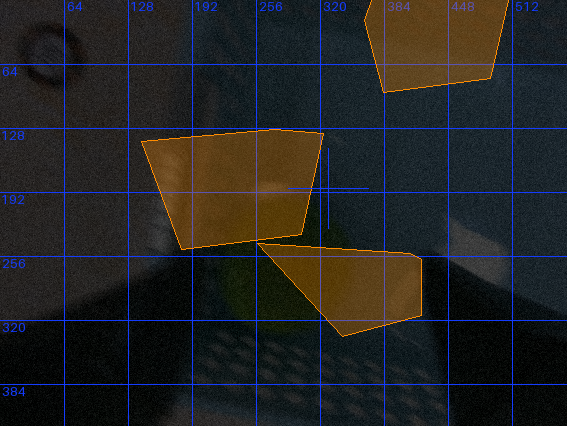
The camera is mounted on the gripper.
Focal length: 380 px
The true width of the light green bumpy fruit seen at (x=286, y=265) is 67 millimeters.
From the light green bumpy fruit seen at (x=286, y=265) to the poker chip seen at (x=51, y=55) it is 207 millimeters.
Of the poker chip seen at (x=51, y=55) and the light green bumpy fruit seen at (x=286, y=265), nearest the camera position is the light green bumpy fruit.
